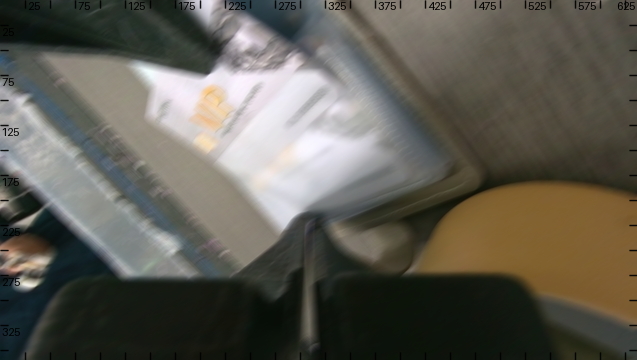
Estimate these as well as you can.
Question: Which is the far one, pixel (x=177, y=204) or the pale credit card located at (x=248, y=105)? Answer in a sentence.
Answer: Checking pixel (x=177, y=204) against the pale credit card located at (x=248, y=105), the farther from the camera turns out to be pixel (x=177, y=204).

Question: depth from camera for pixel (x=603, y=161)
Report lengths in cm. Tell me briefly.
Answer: The range from the camera to pixel (x=603, y=161) is 8.2 cm.

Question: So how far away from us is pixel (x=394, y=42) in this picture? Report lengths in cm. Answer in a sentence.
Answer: In this image, the depth of pixel (x=394, y=42) is roughly 9.2 cm.

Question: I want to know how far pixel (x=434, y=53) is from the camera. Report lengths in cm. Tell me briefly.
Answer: The picture puts pixel (x=434, y=53) at a depth of 8.8 cm.

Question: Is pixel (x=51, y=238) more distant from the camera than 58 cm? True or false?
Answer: true

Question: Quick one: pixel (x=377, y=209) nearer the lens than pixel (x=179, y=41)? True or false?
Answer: false

